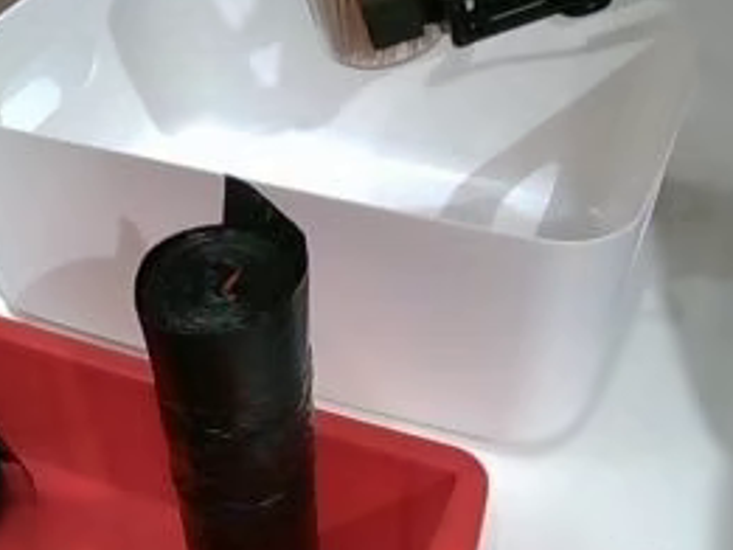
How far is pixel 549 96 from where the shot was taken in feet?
1.80

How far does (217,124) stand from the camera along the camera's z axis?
0.61 meters

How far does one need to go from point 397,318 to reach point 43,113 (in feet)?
0.73

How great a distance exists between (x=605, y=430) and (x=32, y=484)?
0.23 meters

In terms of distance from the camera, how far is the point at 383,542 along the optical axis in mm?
387

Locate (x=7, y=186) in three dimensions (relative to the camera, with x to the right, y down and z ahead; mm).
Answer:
(-146, -36, 444)

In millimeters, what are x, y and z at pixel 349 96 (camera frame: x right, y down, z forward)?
(-9, -95, 586)

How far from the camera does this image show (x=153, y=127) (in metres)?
0.61

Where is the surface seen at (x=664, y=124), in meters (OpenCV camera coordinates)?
(0.123, -0.062, 0.460)

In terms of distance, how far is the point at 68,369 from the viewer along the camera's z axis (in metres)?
0.39

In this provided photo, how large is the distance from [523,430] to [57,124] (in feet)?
0.89

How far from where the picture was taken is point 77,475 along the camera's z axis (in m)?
0.43

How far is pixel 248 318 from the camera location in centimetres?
26.7

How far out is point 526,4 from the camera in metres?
0.35

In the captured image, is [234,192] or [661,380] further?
[661,380]

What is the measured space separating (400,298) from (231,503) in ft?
0.44

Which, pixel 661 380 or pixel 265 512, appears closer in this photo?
pixel 265 512

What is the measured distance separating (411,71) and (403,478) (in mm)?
262

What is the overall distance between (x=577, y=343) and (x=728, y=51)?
0.36 meters

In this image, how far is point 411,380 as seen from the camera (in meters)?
0.44
